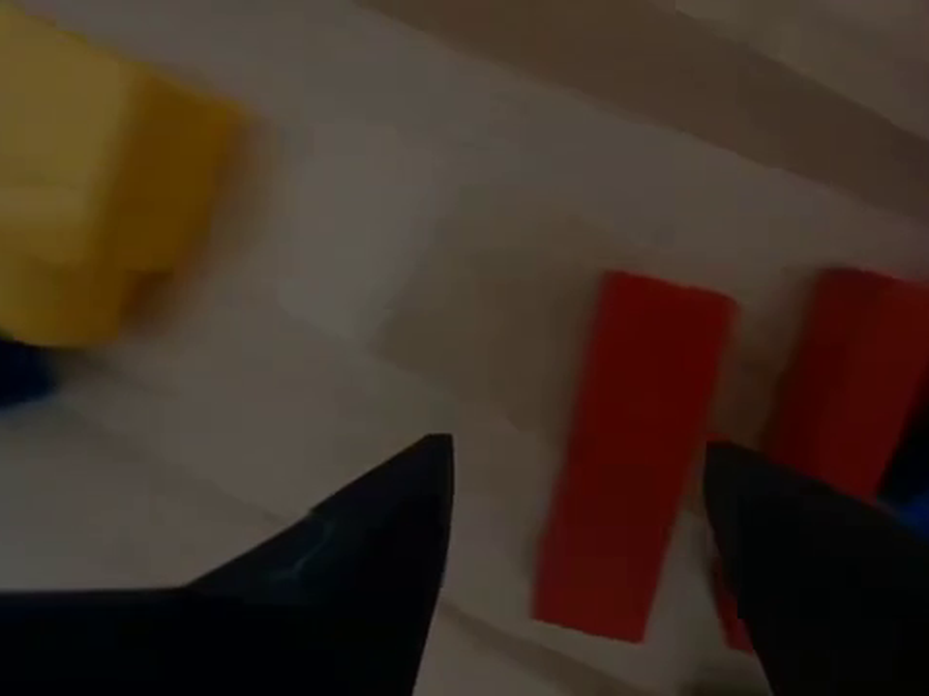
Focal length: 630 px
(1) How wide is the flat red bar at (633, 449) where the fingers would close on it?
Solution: ~2.4 cm
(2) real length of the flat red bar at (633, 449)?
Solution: ~7.4 cm
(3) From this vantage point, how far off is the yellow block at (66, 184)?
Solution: ~10.8 cm
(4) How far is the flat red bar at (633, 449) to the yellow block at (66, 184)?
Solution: ~11.2 cm
